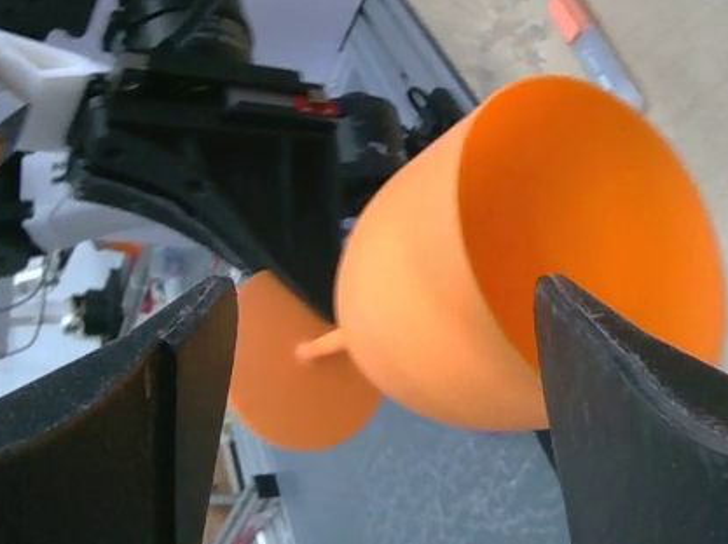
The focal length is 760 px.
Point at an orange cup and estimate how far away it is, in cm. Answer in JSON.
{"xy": [550, 192], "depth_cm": 21.0}
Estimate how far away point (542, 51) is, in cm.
56.9
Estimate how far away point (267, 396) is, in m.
0.29
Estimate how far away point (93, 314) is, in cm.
167.0
